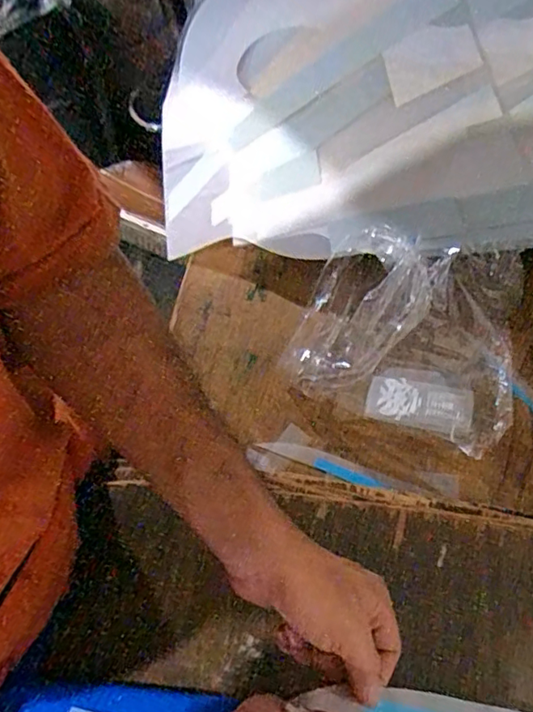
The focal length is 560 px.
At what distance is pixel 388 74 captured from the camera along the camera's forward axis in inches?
29.28

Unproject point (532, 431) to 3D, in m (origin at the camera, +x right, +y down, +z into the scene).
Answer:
(0.262, 0.074, 0.508)

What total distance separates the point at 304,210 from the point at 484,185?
8.53 inches

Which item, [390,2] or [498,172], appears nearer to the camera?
[498,172]

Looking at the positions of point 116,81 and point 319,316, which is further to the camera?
point 116,81

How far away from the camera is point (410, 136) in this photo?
0.69 m

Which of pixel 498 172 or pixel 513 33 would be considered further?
pixel 513 33

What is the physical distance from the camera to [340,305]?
60.7cm

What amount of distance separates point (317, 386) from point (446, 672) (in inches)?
11.09

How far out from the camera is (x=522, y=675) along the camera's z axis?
384mm

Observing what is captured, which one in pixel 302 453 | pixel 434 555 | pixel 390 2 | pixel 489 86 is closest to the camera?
pixel 434 555

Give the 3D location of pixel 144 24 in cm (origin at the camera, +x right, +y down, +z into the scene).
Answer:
(-25.2, -72.0, 131.0)

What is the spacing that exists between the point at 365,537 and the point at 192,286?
35.9 centimetres

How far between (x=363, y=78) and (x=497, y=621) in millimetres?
677

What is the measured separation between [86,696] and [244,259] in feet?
1.48

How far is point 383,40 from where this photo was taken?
77.9 cm

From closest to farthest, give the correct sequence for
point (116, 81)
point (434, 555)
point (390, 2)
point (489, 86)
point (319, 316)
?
point (434, 555)
point (319, 316)
point (489, 86)
point (390, 2)
point (116, 81)

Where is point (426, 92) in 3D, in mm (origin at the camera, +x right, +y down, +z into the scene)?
(211, -339, 712)

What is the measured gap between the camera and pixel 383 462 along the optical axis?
0.53 meters

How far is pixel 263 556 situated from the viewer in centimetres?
33.5

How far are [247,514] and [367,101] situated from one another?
1.946 feet

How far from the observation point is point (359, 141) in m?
0.69

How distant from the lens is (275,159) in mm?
704
